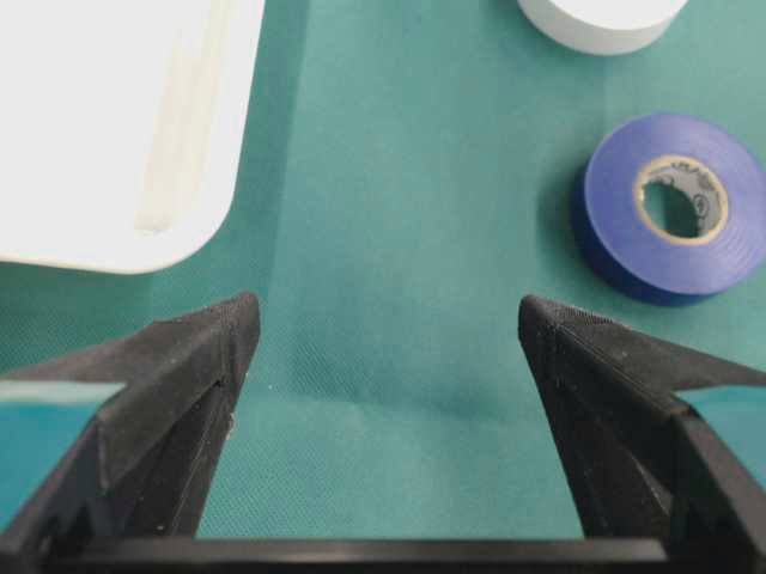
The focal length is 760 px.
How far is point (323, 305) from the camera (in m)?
0.28
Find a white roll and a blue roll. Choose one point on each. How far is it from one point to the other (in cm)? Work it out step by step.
White roll: at (591, 26), depth ≈ 30.6 cm
Blue roll: at (682, 152), depth ≈ 29.0 cm
Gap across the image ≈ 6.1 cm
Depth gap = 30.6 - 29.0 = 1.6 cm
Straight-line distance = √(gap across the image² + depth gap²) = √(6.1² + 1.6²) = 6.3 cm
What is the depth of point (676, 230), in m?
0.30
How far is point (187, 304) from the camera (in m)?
0.27
